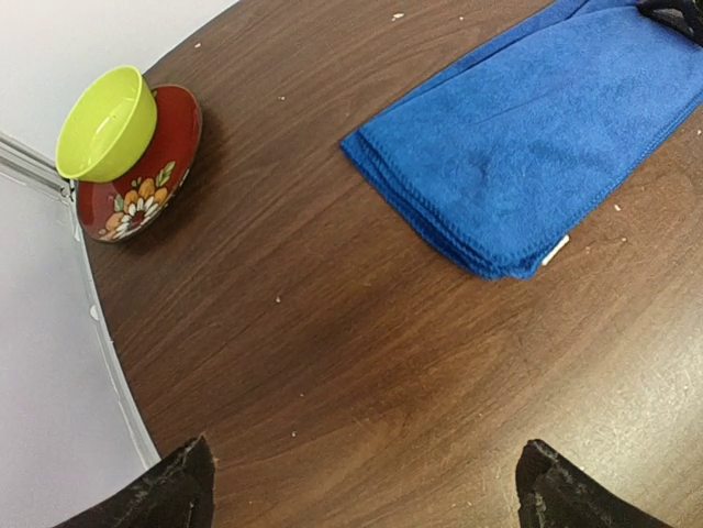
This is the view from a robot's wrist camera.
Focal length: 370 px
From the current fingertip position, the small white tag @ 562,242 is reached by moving 0.121 m right, 0.021 m up and 0.131 m forward.
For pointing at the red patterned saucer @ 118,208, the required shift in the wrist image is up.
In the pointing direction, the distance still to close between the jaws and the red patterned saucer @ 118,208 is 0.212 m.
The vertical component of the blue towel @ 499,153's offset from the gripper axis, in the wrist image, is 0.068 m up.
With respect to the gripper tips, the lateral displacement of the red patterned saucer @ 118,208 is 0.220 m left.
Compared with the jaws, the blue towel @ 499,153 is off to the right.
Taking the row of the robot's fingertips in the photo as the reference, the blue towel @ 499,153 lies above it.
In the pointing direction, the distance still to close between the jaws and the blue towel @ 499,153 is 0.168 m.
